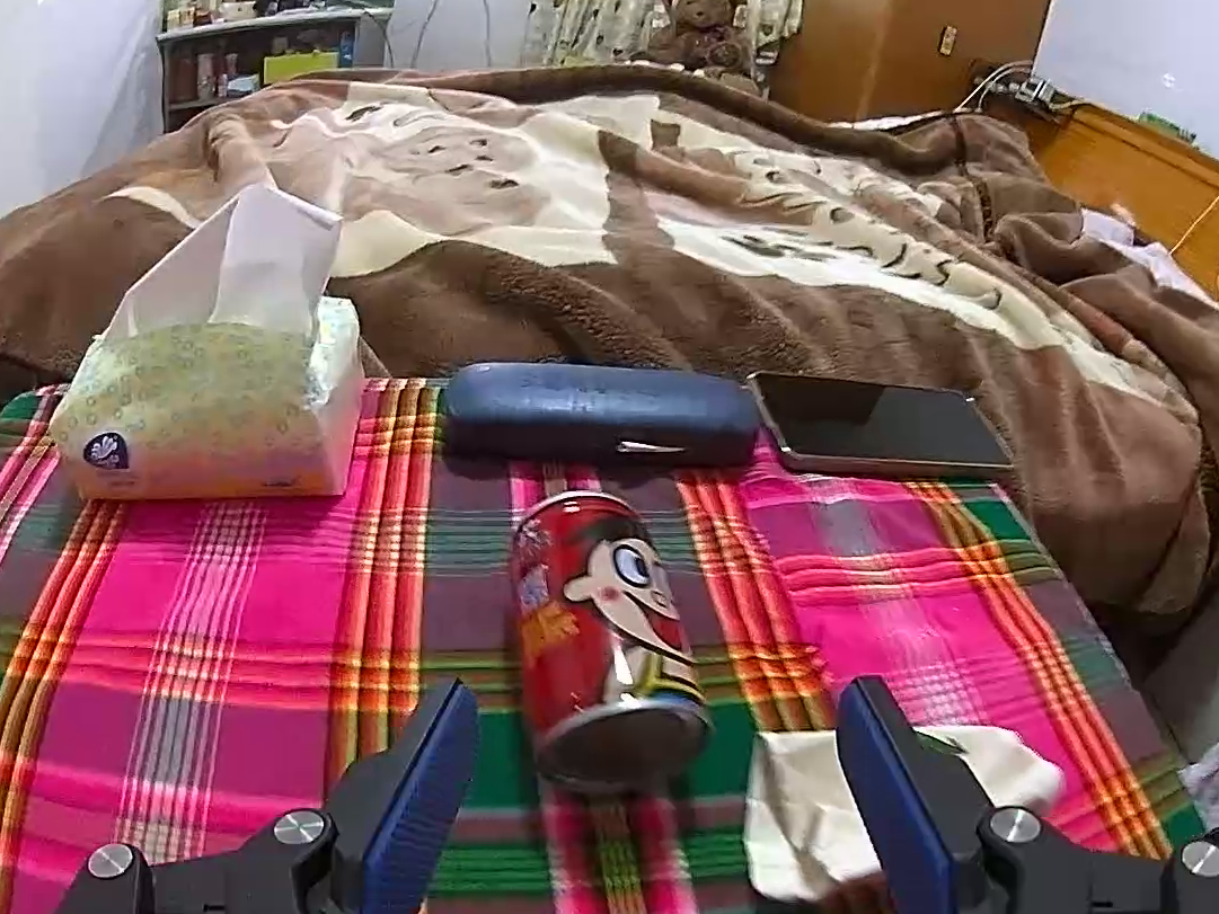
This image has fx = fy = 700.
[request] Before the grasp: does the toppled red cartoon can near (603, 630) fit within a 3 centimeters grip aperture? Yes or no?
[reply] no
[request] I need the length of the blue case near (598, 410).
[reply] 14.7 centimeters
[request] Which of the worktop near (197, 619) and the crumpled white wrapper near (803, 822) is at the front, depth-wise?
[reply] the crumpled white wrapper
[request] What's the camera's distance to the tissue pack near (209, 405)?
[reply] 23.0 centimeters
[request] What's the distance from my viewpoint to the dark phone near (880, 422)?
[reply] 37.4 centimeters
